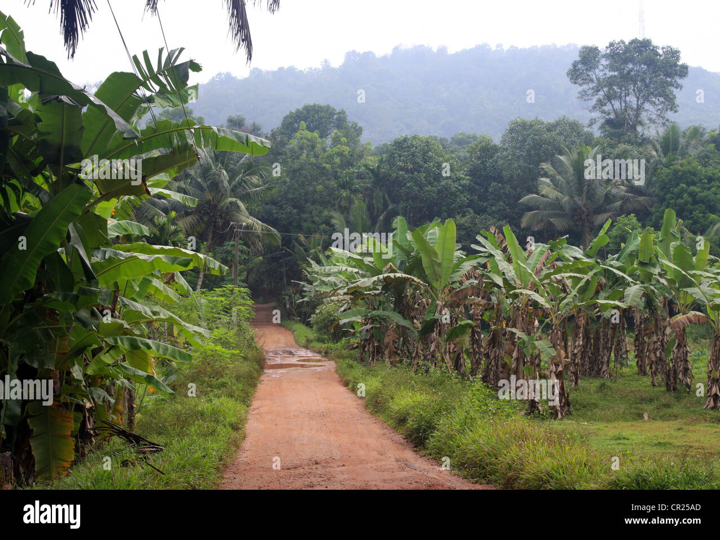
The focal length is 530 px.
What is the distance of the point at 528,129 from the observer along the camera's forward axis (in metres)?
34.1

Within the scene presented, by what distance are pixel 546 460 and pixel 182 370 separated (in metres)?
8.79

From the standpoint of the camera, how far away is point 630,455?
5.90 m

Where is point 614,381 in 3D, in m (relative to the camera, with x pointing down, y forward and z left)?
(3.06, 14.55, -6.99)

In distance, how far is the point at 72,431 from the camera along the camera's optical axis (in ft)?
19.2

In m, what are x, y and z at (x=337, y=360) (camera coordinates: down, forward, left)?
(3.23, 19.05, 0.81)

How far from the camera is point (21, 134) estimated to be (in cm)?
528

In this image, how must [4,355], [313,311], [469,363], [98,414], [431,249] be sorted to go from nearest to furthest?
[4,355] < [98,414] < [431,249] < [469,363] < [313,311]

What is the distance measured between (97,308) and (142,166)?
1.89m

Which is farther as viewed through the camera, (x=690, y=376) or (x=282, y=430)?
(x=690, y=376)

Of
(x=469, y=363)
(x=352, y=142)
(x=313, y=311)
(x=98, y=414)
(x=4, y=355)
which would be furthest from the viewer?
(x=352, y=142)

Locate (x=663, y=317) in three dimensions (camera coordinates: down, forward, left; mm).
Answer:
(1151, 12786, -7319)

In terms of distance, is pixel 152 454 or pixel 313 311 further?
pixel 313 311

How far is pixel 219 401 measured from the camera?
32.3ft

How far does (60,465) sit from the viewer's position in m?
5.46

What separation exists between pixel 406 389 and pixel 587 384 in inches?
233

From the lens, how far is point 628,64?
124ft

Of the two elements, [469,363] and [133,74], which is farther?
[469,363]

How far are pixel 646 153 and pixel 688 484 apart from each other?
30737 mm

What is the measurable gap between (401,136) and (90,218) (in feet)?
104

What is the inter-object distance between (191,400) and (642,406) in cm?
927

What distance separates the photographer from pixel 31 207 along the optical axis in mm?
6417

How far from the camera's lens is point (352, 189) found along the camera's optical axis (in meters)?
35.5
